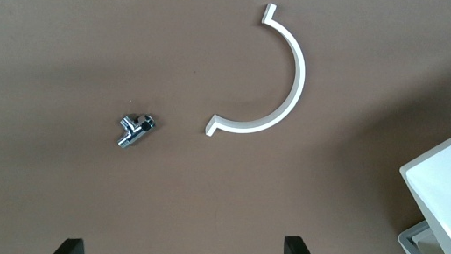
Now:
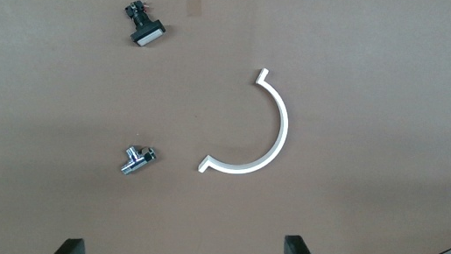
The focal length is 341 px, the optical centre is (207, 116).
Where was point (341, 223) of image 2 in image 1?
[372, 171]
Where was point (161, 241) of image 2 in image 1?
[175, 212]
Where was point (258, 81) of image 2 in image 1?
[265, 21]
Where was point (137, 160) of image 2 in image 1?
[134, 131]
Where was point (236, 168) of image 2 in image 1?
[249, 126]
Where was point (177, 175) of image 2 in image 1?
[182, 141]
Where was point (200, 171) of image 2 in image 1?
[208, 134]
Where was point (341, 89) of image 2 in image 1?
[366, 18]
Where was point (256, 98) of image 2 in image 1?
[264, 41]
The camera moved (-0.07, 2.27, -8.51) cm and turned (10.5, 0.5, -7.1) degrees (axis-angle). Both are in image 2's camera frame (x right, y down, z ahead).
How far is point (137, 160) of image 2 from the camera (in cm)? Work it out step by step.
Same point in image 1: (134, 131)
Lens distortion: small
Without the rotation = (134, 131) rotated by (-10.5, -0.5, 7.1) degrees = (124, 185)
Disparity in y = 185 - 160 = 25 px
Pixels from centre = 185 - 116 = 69 px
Depth = (focal length * move down - pixels from centre * move ahead) / disparity = (341 * 2.27 - 69 * (-8.51)) / 25 = (774.07 - (-587.19)) / 25 = 1361.26 / 25 = 54.5 cm
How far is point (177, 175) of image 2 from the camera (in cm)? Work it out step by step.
Same point in image 1: (182, 141)
Lens distortion: small
Without the rotation = (182, 141) rotated by (-10.5, -0.5, 7.1) degrees = (171, 202)
Disparity in y = 202 - 175 = 27 px
Pixels from centre = 202 - 116 = 86 px
Depth = (focal length * move down - pixels from centre * move ahead) / disparity = (341 * 2.27 - 86 * (-8.51)) / 27 = (774.07 - (-731.86)) / 27 = 1505.93 / 27 = 55.8 cm
